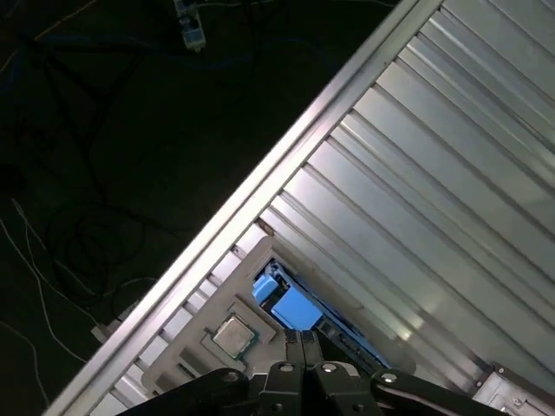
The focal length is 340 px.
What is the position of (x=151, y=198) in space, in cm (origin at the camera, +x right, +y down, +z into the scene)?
(-44.3, -4.8, 120.2)

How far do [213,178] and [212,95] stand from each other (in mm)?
298

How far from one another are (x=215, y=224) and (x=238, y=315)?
99 millimetres

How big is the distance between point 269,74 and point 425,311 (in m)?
1.06

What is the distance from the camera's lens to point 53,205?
47.08 inches

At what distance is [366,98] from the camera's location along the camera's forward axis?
383mm

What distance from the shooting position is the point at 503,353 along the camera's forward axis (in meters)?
0.38

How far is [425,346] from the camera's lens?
37.3 cm

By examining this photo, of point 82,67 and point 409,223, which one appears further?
point 82,67

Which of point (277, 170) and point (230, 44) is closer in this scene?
point (277, 170)

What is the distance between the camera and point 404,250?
0.38 m

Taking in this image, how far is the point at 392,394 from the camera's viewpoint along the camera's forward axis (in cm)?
10.0

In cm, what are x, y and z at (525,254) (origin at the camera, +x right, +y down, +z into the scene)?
(27.8, 4.7, 38.0)

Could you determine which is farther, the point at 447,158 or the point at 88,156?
the point at 88,156

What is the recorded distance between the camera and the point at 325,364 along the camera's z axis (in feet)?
0.38

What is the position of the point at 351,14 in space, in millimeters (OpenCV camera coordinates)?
(273, -730, 1252)

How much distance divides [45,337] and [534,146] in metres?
1.46

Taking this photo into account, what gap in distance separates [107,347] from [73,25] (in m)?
1.28

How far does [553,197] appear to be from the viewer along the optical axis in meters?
0.38

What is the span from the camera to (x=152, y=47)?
1.20m

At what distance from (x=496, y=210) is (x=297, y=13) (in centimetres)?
113.6
